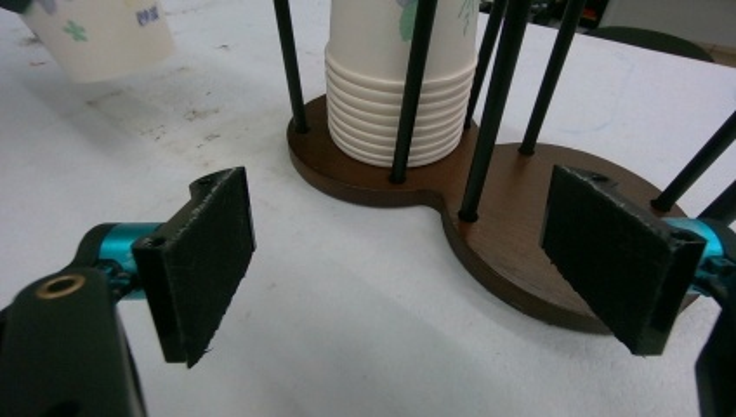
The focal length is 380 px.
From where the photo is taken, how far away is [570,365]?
0.13 m

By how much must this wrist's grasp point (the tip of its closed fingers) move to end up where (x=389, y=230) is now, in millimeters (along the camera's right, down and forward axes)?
(1, 1, 57)

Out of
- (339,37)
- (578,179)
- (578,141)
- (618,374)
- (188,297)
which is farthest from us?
(578,141)

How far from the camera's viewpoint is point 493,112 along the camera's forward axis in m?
0.12

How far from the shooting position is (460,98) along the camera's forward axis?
0.569 ft

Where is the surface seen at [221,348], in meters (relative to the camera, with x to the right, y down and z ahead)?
(-0.050, 0.047, 0.128)

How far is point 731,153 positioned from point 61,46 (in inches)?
14.59

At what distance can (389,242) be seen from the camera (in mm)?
164

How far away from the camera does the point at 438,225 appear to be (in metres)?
0.17

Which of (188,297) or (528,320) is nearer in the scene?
(188,297)

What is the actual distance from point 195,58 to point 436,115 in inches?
9.07

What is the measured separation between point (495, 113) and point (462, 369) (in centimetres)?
8.6

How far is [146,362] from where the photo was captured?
4.86 inches

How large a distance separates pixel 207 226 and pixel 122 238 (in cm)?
1.6

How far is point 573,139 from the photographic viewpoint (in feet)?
0.75

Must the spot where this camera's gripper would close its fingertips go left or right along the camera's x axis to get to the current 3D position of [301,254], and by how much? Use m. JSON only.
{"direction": "left", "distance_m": 0.037}

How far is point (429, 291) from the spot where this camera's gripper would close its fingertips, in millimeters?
45

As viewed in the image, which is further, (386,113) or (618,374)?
(386,113)

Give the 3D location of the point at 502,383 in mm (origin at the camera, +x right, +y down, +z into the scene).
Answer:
(44, 57, 122)

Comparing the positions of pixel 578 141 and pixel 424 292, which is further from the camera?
pixel 578 141

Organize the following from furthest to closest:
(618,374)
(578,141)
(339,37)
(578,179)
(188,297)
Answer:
(578,141) → (339,37) → (618,374) → (578,179) → (188,297)

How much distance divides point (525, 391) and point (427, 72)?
0.12 metres

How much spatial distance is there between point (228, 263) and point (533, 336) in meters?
0.11

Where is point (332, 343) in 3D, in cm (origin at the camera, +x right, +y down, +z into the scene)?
(-1.2, 4.6, 13.0)

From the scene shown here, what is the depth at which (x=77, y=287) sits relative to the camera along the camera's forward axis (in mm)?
60

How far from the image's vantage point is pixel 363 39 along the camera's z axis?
5.84 inches

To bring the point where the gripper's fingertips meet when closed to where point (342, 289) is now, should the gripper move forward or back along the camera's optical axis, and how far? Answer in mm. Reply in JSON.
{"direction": "forward", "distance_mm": 34}
